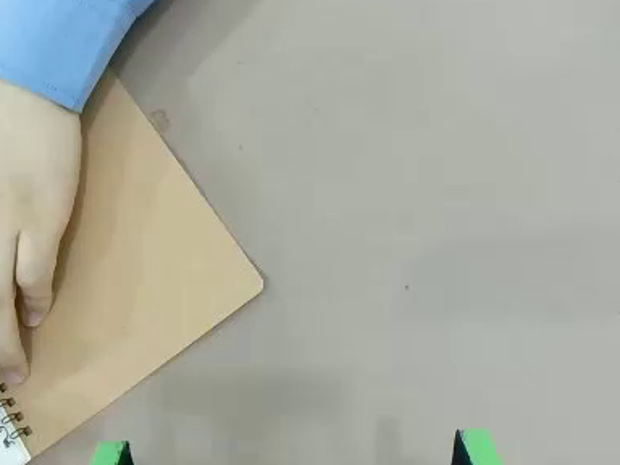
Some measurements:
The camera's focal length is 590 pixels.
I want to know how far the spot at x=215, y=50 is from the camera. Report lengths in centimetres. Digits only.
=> 28.1
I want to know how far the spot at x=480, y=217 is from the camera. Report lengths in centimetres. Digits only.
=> 25.1
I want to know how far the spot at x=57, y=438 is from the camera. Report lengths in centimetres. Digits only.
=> 24.6
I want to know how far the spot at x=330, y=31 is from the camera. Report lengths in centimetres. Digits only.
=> 27.8
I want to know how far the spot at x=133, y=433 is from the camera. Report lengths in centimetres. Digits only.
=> 24.5
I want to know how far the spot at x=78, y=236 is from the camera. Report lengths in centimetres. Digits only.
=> 26.5
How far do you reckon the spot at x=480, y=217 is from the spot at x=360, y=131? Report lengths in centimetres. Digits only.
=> 6.6
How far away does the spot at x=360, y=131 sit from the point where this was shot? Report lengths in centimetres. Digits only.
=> 26.5
